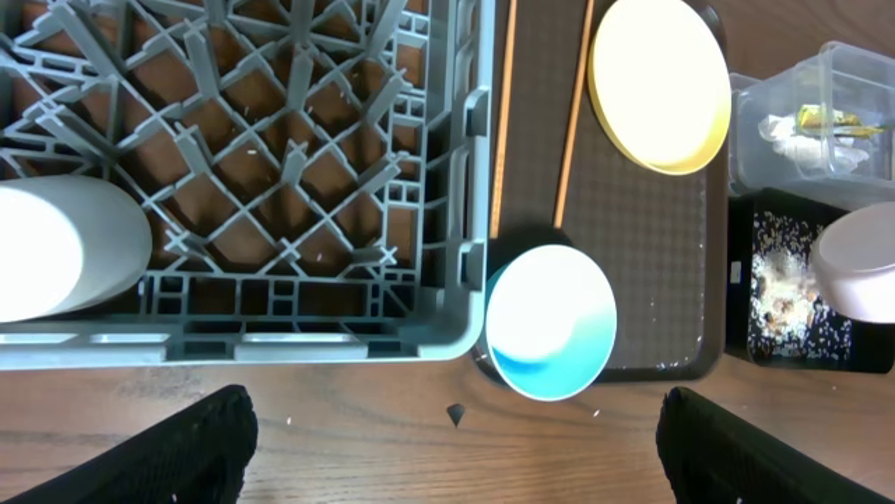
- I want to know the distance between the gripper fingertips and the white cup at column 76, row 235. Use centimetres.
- approximately 19.5 cm
